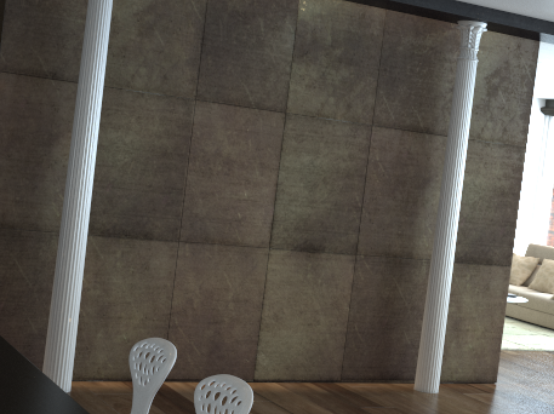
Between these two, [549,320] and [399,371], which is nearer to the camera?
[399,371]

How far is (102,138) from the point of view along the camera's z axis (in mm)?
7267

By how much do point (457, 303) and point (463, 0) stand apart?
247 centimetres

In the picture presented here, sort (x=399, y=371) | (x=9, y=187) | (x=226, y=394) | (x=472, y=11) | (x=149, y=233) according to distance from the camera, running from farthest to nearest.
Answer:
(x=399, y=371) > (x=472, y=11) > (x=149, y=233) > (x=9, y=187) > (x=226, y=394)

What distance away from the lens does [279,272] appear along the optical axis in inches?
314

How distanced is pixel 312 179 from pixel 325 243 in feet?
1.66

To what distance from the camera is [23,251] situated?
23.3 ft

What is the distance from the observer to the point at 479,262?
8.82 m

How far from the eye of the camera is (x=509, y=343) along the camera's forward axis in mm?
11295

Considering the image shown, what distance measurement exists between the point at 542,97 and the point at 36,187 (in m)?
10.0

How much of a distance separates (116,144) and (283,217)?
1386mm

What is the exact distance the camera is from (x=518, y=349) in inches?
432

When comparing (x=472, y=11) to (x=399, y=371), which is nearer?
(x=472, y=11)

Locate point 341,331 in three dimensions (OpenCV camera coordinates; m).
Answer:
(0.50, 0.96, 8.27)

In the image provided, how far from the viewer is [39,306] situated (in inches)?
283

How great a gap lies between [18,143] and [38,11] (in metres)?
0.86

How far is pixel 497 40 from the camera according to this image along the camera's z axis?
8.69 metres

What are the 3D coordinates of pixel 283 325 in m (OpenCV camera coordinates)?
(0.05, 0.88, 8.04)

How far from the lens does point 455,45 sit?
27.9 ft

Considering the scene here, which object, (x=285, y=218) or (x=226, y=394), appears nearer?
(x=226, y=394)

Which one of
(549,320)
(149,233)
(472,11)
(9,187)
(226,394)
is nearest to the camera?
(226,394)

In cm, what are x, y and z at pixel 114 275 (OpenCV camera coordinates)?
(-111, 47, 740)

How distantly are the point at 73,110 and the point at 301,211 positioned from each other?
6.15 ft
